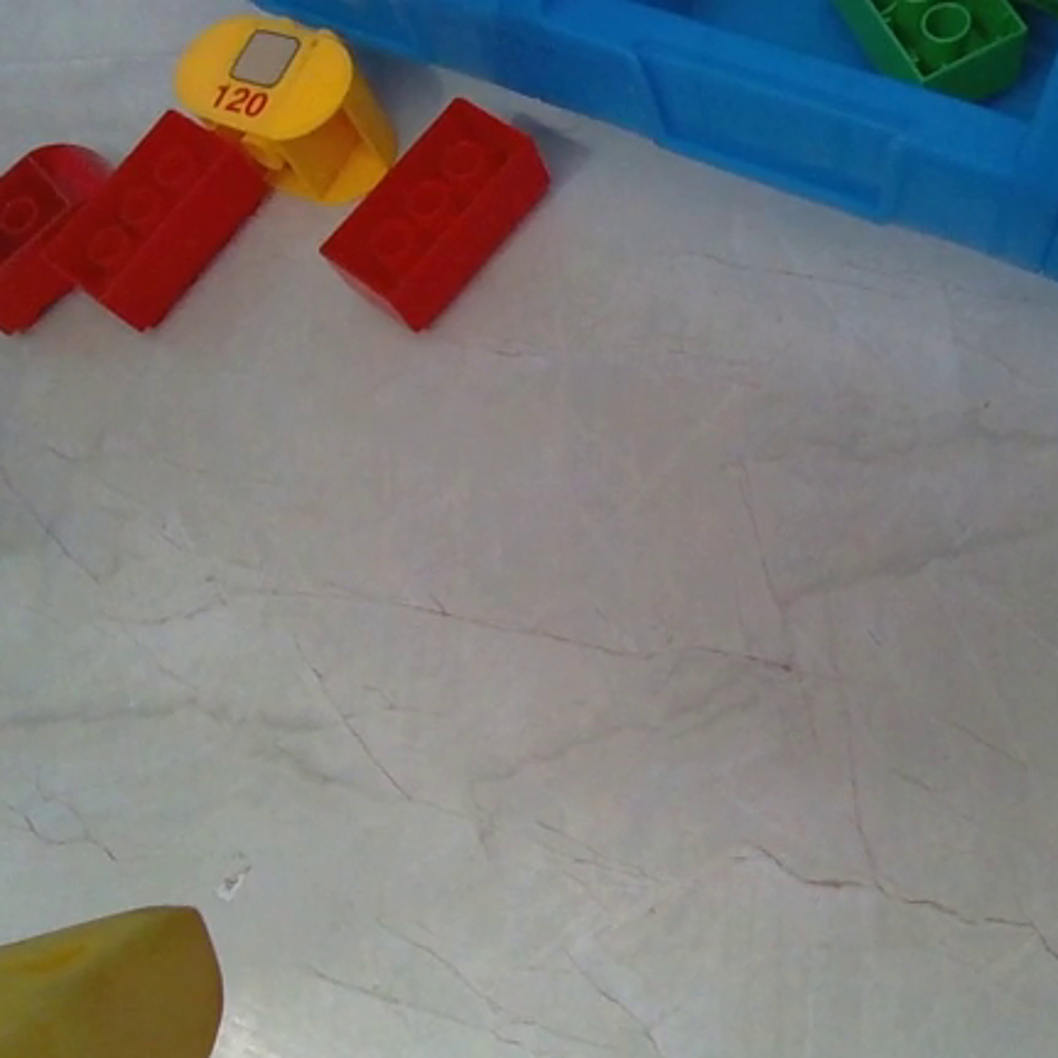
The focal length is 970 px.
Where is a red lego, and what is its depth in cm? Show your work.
Position in the image: (450, 202)
Edges: (369, 293), (515, 131)
Size in pixels = √((515 − 369)² + (293 − 131)²) = 218 px
Actual size ≈ 6.4 cm
Depth = focal length × actual size ÷ size in pixels = 970 × 6.4 ÷ 218 = 28.5 cm
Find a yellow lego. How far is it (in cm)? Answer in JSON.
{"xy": [276, 84], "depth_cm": 29.0}
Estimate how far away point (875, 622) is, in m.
0.246
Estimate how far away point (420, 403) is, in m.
0.288
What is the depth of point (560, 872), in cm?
24.3
